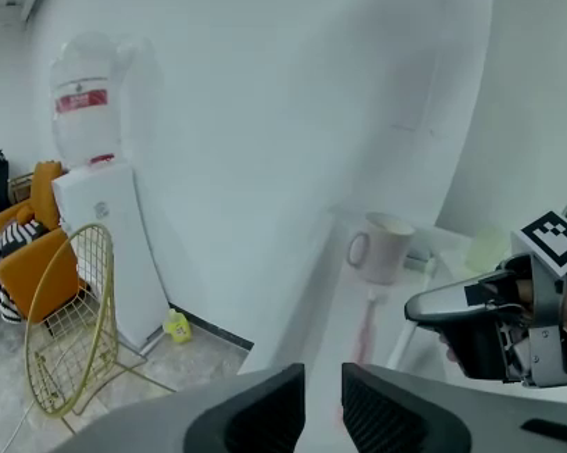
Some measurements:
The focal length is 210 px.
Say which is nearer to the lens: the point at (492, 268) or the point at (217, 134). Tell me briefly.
The point at (492, 268), it seems.
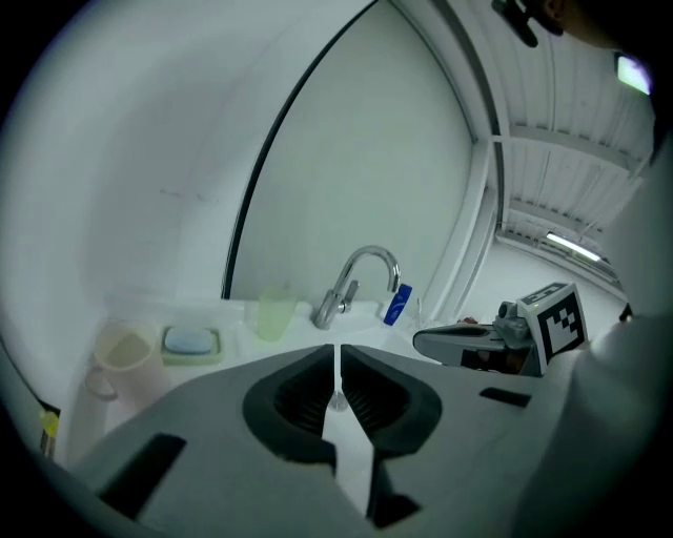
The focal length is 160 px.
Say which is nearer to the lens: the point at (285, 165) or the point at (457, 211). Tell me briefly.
The point at (285, 165), it seems.
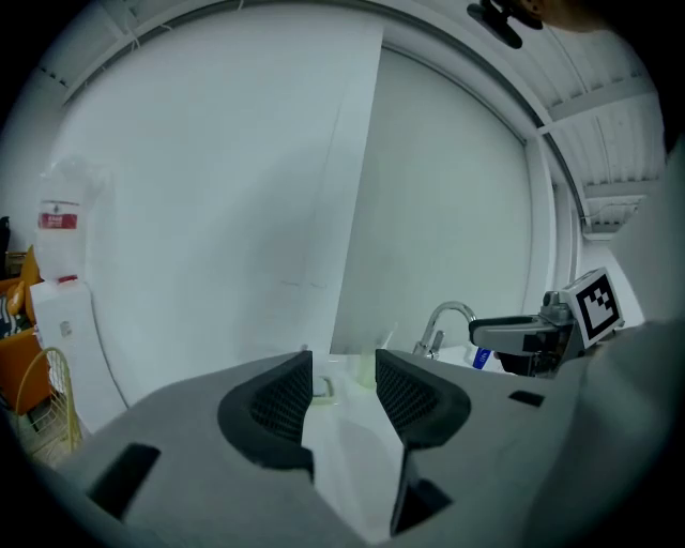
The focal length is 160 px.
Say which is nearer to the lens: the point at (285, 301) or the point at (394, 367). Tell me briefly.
The point at (394, 367), it seems.
